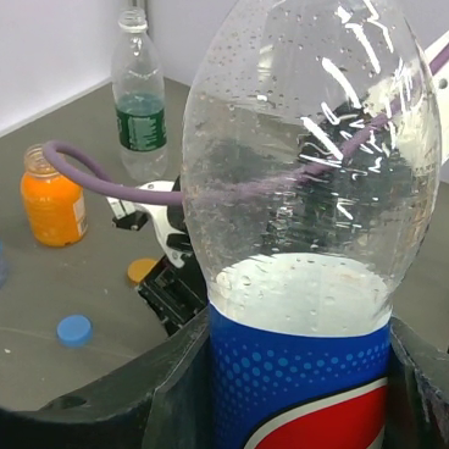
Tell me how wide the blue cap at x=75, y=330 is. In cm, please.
3.4 cm
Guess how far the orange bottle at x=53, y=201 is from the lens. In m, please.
0.526 m
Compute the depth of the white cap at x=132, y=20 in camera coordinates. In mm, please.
545 mm
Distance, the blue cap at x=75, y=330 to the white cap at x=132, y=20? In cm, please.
35.4 cm
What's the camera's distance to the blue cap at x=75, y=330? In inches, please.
19.1 in
